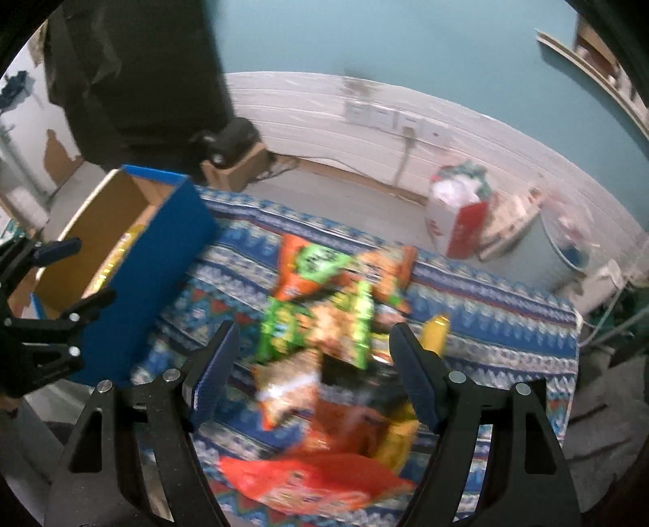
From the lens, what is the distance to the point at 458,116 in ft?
1.74

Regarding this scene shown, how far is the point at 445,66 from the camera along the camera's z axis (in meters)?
0.43

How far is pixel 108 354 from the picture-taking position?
218mm

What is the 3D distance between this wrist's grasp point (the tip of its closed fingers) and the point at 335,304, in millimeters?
101

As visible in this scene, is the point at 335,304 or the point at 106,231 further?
the point at 106,231

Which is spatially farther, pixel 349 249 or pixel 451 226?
pixel 451 226

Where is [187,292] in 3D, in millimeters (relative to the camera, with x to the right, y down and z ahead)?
(-172, 40, 310)

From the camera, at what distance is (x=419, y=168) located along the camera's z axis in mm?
750

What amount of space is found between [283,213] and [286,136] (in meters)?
0.70

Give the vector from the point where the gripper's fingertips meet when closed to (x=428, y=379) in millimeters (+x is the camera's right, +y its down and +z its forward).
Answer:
(37, 2, -58)

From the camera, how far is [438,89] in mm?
499

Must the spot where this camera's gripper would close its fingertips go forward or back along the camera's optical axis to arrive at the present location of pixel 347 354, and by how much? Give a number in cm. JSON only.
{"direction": "forward", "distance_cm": 8.5}

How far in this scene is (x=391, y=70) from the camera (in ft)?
1.71

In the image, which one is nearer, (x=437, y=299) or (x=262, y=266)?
(x=437, y=299)

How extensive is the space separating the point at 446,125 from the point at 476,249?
402mm

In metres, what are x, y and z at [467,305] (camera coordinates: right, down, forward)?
(0.201, 0.056, 0.281)

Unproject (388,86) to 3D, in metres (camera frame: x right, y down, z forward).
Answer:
(0.216, -0.509, 0.566)

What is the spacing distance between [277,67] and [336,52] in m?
0.23

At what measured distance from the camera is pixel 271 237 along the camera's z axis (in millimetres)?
348

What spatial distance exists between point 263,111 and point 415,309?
91.6 cm

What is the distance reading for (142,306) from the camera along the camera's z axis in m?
0.27

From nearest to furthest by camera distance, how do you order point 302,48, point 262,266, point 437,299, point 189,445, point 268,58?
point 189,445, point 437,299, point 262,266, point 302,48, point 268,58

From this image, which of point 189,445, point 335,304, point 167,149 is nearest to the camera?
point 189,445

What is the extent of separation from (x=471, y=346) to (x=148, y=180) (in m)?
0.55

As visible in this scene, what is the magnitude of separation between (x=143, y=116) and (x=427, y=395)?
3.030 feet

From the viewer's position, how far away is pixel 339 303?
22.9 centimetres

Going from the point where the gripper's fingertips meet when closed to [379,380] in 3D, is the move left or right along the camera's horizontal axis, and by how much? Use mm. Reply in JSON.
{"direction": "right", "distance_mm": 57}
